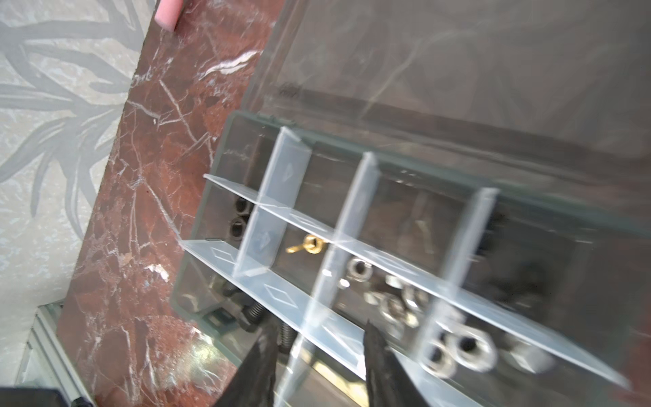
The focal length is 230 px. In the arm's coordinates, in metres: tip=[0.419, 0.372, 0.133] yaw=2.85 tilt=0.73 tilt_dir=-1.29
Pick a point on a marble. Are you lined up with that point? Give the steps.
Marble: pixel (145, 359)
Where the gripper would land if lowered straight down: (373, 283)
Gap right in the picture: about -0.316 m
Gap up in the picture: about -0.119 m
Picture right, in the arm's axes = (cos(yaw), sin(yaw)) = (cos(2.85), sin(2.85)) = (-0.958, 0.287)
Picture up, in the arm's axes = (-sin(yaw), cos(yaw)) = (-0.287, -0.958)
Move = gap right * picture right + gap up * picture up = -0.316 * (-0.958, 0.287) + (-0.119) * (-0.287, -0.958) = (0.337, 0.023) m
New position = tip + move = (0.419, 0.372) + (0.337, 0.023) = (0.756, 0.395) m
Distance to move = sqrt(0.337^2 + 0.023^2) = 0.338 m
Lined up (within 0.02 m)? 0.338 >= 0.02, so no
